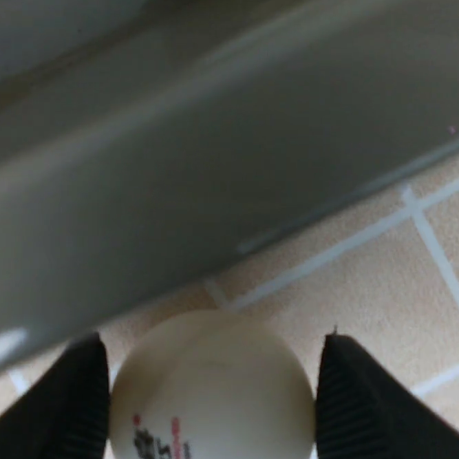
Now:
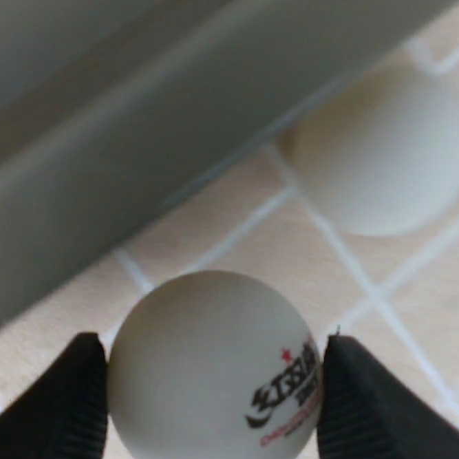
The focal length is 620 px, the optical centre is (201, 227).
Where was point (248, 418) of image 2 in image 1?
out of view
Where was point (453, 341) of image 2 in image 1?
out of view
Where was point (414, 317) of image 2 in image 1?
out of view
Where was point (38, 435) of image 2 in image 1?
on the gripper
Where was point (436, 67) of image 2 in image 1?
out of view
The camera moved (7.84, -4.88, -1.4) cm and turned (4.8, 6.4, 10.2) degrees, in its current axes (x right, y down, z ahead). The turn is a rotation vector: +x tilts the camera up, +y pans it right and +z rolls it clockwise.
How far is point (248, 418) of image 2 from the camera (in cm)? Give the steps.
Same point in image 1: out of view, so can't triangulate
Depth ≈ 9.7 cm
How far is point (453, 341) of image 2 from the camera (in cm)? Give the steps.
Same point in image 1: out of view, so can't triangulate
Depth ≈ 18.3 cm
